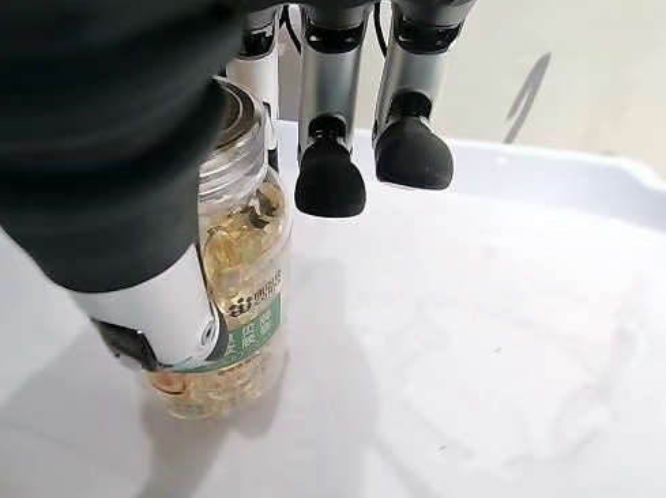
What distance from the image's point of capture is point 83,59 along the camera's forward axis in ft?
0.129

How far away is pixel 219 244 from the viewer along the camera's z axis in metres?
0.099

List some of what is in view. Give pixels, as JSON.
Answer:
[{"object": "bottle", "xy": [226, 306]}]

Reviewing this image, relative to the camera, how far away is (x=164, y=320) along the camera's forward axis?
7.3cm

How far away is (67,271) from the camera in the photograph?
5.7 centimetres

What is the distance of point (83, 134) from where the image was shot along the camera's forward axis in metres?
0.043

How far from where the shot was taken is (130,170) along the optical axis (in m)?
0.051

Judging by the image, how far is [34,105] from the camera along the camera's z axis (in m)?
0.039

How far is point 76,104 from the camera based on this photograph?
4.1 cm
